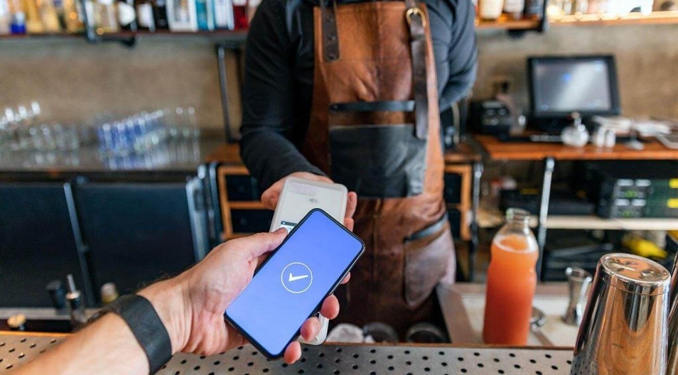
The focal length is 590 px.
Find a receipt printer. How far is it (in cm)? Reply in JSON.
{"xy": [490, 117], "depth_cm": 215.3}
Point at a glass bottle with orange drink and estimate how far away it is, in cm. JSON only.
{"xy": [511, 282], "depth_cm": 89.4}
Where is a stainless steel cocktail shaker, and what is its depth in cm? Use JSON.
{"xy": [625, 319], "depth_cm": 61.4}
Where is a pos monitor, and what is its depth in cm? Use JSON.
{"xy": [571, 88], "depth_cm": 217.2}
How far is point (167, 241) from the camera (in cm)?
201.6
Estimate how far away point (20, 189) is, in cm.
197.3
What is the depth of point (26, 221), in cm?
202.0
